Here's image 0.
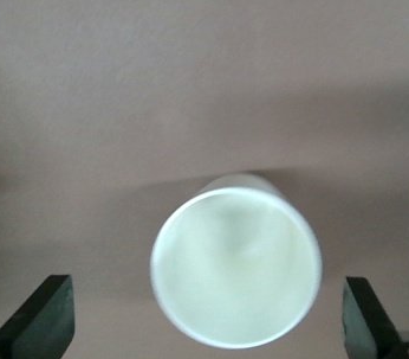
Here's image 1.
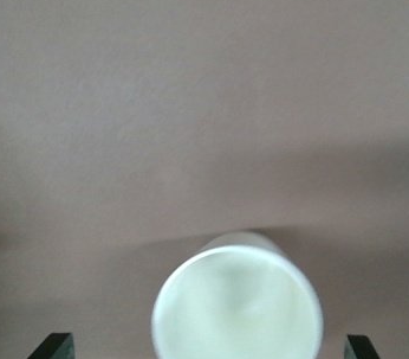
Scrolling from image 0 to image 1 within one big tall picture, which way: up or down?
up
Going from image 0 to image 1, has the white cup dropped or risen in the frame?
dropped
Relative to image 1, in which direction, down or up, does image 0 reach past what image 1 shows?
down
